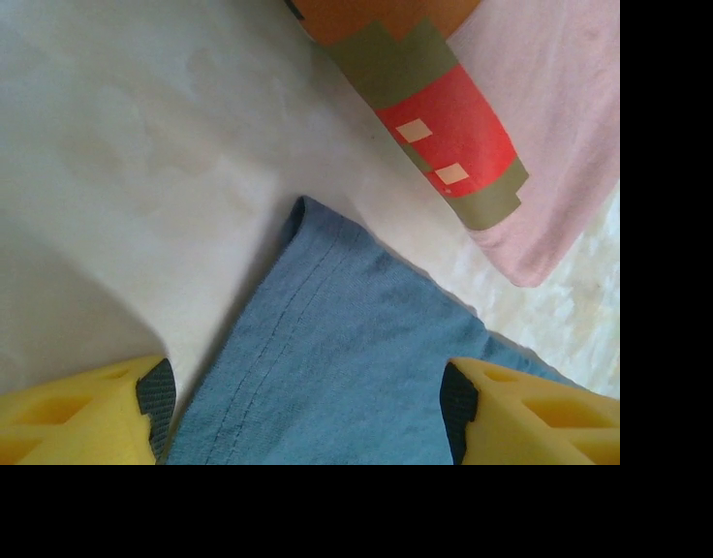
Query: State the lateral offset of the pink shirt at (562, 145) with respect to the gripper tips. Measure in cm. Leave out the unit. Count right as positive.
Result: 8.4
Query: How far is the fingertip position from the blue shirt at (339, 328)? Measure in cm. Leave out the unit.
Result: 3.0
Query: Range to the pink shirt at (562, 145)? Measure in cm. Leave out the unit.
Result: 12.4
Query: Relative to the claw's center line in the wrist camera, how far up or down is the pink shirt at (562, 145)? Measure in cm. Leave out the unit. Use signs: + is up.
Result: 4.4
